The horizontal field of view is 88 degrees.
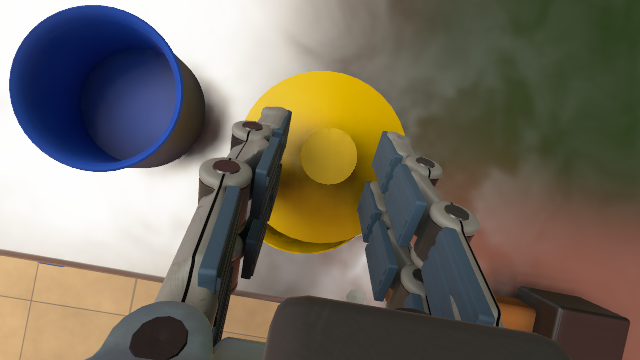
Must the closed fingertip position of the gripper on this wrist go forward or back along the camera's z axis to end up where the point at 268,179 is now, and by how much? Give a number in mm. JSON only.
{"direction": "back", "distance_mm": 48}

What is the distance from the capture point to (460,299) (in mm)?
76

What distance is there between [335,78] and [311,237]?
0.09 m

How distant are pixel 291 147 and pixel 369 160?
0.04m

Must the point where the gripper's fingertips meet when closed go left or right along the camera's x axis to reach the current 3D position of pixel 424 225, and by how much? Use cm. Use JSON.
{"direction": "right", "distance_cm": 3.0}

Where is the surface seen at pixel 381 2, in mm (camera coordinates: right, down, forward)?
(48, -139, 259)

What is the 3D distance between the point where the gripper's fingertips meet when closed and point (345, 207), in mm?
36

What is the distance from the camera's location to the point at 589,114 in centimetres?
27.7

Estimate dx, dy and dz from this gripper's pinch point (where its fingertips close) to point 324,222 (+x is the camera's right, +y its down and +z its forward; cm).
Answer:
(-0.1, 2.2, 3.5)

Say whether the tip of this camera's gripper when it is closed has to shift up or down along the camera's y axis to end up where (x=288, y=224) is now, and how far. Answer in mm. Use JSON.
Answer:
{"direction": "down", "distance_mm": 23}

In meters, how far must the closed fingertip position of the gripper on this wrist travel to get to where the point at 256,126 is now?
0.04

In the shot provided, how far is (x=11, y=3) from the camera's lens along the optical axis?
0.24 meters

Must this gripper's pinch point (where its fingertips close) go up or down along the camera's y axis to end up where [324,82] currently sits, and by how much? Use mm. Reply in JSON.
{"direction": "up", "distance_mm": 56}

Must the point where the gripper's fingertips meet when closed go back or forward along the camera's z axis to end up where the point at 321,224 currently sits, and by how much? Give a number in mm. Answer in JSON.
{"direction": "forward", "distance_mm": 35}

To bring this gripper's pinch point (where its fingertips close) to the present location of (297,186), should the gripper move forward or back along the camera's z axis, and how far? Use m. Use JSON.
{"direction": "forward", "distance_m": 0.026}

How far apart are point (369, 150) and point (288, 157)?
44 millimetres

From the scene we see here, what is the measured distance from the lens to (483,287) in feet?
0.25

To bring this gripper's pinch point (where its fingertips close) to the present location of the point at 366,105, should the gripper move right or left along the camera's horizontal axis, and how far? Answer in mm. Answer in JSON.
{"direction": "right", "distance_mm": 23}

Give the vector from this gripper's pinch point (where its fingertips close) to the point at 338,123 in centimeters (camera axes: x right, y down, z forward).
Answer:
(0.7, -3.2, 2.5)

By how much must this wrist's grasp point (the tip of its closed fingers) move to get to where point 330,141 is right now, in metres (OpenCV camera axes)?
(0.002, -0.021, 0.013)
